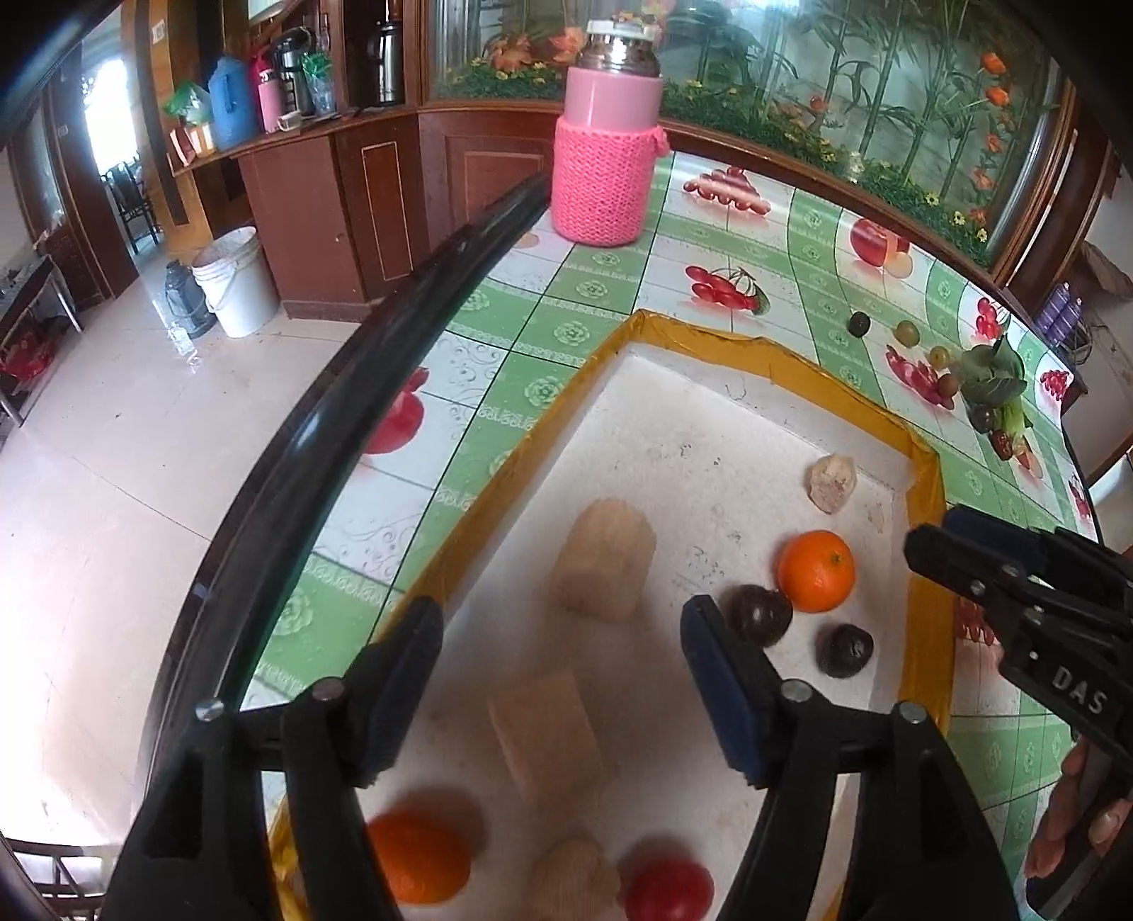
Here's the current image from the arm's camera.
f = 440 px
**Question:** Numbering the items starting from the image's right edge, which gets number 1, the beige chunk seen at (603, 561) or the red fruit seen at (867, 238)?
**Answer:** the red fruit

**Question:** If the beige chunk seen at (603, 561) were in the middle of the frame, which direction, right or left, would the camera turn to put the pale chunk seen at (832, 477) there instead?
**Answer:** right

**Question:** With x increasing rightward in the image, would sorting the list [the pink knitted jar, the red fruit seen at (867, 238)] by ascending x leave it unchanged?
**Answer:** yes

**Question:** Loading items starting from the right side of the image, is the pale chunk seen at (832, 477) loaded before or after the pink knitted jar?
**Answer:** before

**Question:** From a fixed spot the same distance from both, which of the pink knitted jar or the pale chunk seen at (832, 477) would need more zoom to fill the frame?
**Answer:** the pale chunk

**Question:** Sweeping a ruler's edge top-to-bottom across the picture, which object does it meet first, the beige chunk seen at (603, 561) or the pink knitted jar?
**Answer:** the pink knitted jar

